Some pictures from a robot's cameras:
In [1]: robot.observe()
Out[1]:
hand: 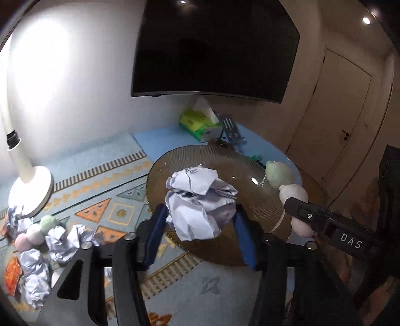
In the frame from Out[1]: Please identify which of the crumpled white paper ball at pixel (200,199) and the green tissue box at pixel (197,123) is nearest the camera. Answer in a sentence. The crumpled white paper ball is nearer.
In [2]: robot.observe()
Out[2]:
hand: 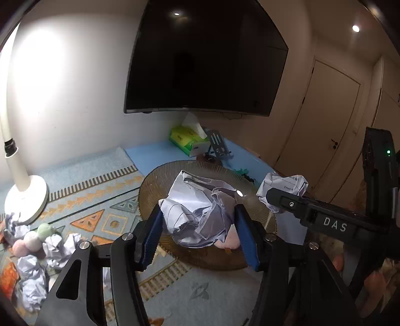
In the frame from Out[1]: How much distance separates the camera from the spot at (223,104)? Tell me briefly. Depth: 24.9 inches.
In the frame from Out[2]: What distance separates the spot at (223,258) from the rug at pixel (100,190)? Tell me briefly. Around 11.5 inches.
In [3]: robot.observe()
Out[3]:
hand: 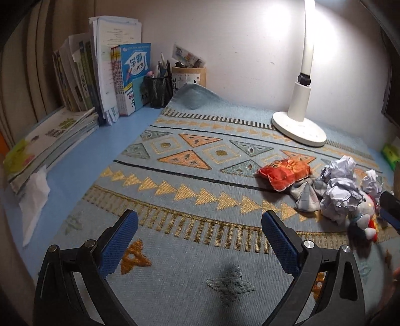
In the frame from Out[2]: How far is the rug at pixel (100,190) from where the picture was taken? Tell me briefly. About 11.6 inches from the camera.
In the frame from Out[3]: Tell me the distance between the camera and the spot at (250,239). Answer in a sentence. The spot at (250,239) sits about 5.4 inches away.
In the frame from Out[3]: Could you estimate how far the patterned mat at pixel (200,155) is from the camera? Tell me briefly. Depth: 9.5 inches.
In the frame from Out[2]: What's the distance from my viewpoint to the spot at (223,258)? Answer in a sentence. It's about 9.2 inches away.
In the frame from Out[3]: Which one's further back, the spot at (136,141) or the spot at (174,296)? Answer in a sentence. I'd go with the spot at (136,141).
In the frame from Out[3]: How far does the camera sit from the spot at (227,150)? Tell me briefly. Depth: 9.9 inches.
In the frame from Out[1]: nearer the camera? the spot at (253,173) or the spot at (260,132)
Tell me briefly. Should be the spot at (253,173).
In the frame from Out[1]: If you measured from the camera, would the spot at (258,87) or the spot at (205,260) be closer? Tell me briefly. Looks like the spot at (205,260).
